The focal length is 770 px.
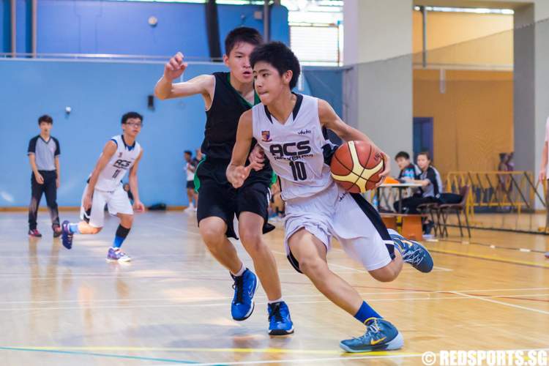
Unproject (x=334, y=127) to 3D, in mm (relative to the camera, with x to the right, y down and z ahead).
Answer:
(295, -270, 3754)

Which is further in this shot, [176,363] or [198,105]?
[198,105]

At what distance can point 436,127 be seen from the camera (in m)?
14.1

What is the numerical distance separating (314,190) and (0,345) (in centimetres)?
164

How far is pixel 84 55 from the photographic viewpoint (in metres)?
20.5

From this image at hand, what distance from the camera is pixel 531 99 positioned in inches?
533

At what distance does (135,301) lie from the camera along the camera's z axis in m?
5.09

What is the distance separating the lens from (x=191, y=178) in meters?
19.9

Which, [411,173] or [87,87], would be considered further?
[87,87]

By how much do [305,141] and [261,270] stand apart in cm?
74

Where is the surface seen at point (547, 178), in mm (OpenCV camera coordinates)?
(2823, -49, 7934)

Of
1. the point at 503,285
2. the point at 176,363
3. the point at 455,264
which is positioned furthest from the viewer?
the point at 455,264

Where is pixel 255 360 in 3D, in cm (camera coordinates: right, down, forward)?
(-8, 75, 325)

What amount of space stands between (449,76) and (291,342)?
1081 centimetres

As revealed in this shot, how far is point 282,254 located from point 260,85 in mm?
5230

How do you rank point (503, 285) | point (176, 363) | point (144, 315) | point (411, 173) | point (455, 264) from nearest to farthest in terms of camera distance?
point (176, 363), point (144, 315), point (503, 285), point (455, 264), point (411, 173)

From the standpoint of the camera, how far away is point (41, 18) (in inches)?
842

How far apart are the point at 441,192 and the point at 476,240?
115 cm

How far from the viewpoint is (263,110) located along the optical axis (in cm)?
371

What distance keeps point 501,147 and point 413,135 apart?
207 cm

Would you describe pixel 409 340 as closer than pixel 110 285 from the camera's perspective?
Yes

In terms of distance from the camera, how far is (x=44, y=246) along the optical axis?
955 cm

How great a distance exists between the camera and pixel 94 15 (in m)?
21.7
